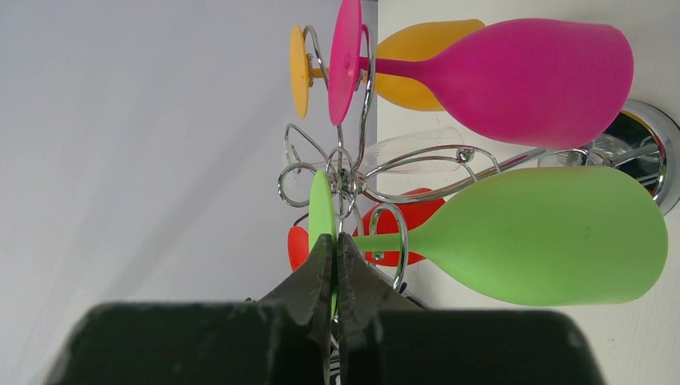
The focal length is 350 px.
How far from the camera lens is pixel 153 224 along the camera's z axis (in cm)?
80.1

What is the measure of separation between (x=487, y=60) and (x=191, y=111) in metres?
0.739

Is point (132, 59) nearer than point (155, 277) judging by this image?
Yes

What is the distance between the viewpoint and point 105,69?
0.726m

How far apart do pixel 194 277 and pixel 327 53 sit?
2.132 feet

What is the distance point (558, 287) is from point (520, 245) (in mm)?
23

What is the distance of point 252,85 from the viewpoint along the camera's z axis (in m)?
0.825

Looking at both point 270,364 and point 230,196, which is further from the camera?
point 230,196

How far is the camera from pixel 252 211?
87.0 centimetres

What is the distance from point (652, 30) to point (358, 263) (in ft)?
1.407

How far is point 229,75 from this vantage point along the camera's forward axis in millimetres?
807

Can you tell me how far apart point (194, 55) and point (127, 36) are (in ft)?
0.443

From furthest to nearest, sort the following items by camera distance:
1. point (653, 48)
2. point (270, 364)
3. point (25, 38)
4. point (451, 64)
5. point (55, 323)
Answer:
point (55, 323) > point (25, 38) > point (653, 48) > point (451, 64) > point (270, 364)

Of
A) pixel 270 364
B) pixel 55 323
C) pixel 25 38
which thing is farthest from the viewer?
pixel 55 323

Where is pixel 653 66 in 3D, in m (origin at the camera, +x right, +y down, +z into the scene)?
(0.312, -0.128, 0.342)

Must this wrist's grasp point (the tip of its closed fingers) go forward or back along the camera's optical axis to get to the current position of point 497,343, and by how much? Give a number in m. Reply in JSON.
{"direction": "back", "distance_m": 0.119}

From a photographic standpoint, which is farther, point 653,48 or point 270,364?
point 653,48

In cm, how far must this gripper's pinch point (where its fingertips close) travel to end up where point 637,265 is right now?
11.9

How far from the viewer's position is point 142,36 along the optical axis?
73.8 centimetres

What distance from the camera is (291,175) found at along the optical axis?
0.888 feet

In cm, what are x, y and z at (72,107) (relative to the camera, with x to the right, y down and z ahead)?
(-56.2, -18.5, 71.8)

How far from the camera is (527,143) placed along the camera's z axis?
22.8cm

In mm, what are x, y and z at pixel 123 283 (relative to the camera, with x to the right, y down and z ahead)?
(-506, 205, 798)

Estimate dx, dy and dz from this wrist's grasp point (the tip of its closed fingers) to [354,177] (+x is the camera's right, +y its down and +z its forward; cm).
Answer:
(1.2, -3.2, 12.3)

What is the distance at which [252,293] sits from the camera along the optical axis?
35.60 inches

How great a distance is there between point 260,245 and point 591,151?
0.726 metres

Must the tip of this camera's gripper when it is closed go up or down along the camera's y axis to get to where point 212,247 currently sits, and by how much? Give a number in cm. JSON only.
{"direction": "down", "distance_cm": 11.0}
